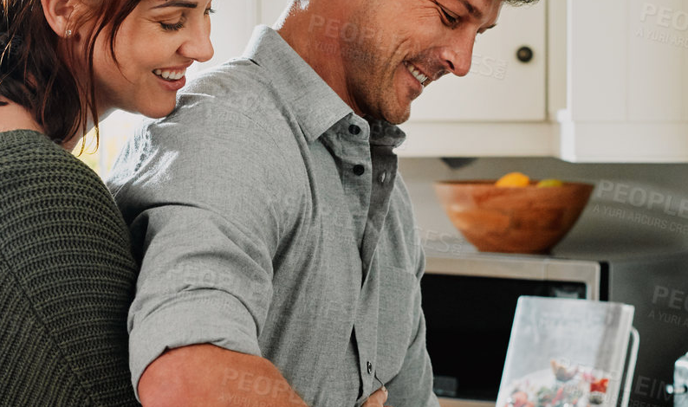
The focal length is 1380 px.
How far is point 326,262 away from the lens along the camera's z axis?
116 cm

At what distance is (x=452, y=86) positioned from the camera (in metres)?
2.77

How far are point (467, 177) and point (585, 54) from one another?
0.88m

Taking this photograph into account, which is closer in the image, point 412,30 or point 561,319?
point 412,30

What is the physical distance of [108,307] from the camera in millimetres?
1038

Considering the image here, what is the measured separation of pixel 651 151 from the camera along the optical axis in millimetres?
2392

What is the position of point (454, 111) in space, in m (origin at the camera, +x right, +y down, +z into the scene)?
(0.22, -0.18, 2.78)

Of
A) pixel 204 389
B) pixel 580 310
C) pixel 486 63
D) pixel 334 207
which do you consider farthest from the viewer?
pixel 486 63

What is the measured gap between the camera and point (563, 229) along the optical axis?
8.94 ft

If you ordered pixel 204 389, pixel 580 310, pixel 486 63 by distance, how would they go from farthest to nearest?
pixel 486 63 → pixel 580 310 → pixel 204 389

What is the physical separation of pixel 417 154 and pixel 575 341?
2.02ft

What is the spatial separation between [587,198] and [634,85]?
1.25 ft

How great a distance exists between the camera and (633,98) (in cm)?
239

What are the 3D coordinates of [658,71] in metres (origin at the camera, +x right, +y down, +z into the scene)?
(0.54, -0.23, 2.39)

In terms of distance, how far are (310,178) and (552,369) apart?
125cm

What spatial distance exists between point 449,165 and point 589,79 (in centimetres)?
85

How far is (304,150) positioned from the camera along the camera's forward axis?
1170 mm

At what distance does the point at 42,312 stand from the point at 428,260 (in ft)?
5.59

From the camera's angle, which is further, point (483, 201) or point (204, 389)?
point (483, 201)

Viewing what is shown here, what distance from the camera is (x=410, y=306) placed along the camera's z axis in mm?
1379

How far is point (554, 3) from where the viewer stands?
2739 millimetres

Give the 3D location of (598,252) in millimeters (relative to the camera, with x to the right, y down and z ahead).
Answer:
(559, 108, 3043)
